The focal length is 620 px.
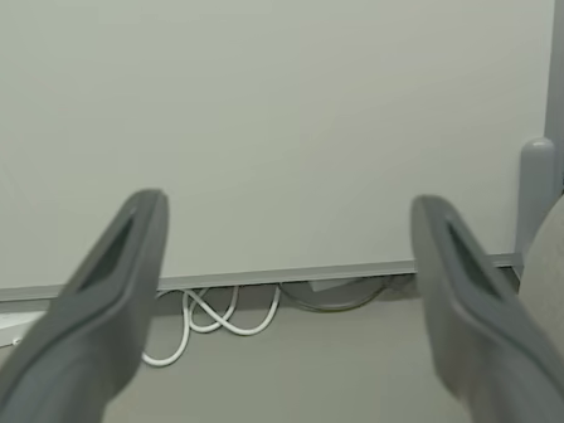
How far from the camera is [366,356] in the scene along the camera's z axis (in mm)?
781

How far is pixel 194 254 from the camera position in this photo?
80.9cm

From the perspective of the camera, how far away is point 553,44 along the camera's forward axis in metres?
0.649

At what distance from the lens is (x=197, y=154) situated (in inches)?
28.92

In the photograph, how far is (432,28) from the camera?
64.6 cm

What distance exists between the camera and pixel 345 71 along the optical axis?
67.4 centimetres

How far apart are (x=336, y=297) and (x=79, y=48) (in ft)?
1.546

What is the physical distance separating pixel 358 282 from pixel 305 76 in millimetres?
347

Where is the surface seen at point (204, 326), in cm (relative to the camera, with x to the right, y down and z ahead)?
(-10.7, 15.8, 85.8)

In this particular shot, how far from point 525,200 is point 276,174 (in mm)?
307

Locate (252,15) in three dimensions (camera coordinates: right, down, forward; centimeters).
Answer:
(-3.2, -20.9, 64.8)

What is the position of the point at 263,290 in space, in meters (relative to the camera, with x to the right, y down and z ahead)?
(-0.027, 0.115, 0.914)

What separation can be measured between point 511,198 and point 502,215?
26 millimetres

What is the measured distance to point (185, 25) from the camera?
0.657m

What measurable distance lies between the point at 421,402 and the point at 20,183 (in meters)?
0.546

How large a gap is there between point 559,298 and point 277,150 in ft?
1.279

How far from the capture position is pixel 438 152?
2.362 feet

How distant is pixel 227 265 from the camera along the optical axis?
2.673ft
